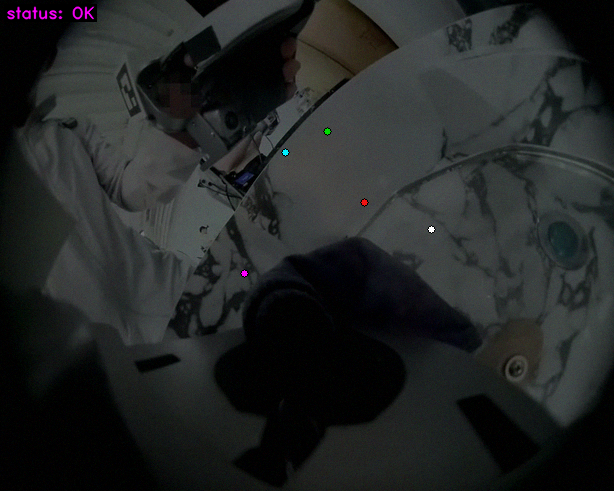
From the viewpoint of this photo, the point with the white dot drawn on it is 13.7 centimetres away.
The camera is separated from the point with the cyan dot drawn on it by 16.2 centimetres.
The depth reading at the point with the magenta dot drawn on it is 14.8 centimetres.
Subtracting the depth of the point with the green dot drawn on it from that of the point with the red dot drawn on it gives 5.8 centimetres.
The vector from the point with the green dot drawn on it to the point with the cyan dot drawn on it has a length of 5.8 centimetres.
